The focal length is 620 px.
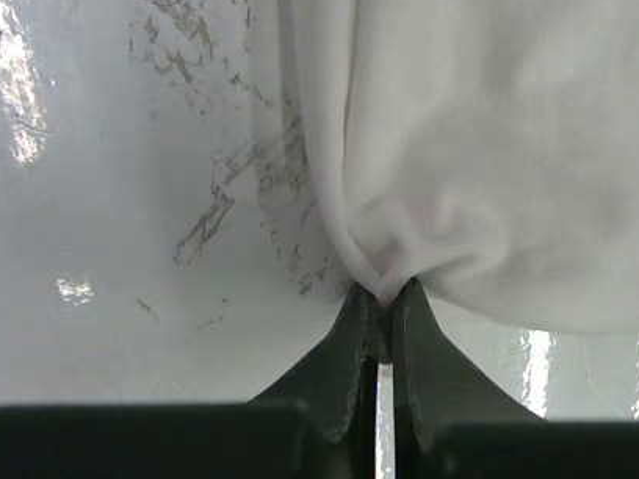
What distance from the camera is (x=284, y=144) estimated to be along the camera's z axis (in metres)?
0.13

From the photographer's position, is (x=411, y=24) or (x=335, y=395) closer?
(x=335, y=395)

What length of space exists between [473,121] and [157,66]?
0.07m

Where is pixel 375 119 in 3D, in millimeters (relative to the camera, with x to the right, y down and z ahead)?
(12, -25, 130)

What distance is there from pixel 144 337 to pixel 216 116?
0.05m

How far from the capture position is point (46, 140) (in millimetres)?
123

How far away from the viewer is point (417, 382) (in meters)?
0.09

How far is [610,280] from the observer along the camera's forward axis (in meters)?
0.15

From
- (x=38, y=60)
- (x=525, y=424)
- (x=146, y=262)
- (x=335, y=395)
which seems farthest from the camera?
(x=146, y=262)

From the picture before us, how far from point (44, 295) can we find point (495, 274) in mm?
100

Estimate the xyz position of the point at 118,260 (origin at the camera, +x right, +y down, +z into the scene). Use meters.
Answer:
(-0.042, 0.004, 0.136)

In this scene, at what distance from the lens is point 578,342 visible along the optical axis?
0.18 metres

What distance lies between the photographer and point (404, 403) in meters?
0.08

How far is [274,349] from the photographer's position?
15.4cm

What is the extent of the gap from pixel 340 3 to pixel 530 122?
51 mm

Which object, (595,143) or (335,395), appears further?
(595,143)

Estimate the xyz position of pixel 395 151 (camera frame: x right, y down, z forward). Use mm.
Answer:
(17, -19, 134)

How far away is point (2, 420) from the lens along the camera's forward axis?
0.122 feet

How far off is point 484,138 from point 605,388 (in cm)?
10.5

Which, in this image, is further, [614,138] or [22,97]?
[614,138]

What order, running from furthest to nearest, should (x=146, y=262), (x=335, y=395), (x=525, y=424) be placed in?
(x=146, y=262) > (x=335, y=395) > (x=525, y=424)

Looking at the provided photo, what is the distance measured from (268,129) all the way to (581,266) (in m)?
0.08

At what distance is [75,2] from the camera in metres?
0.11
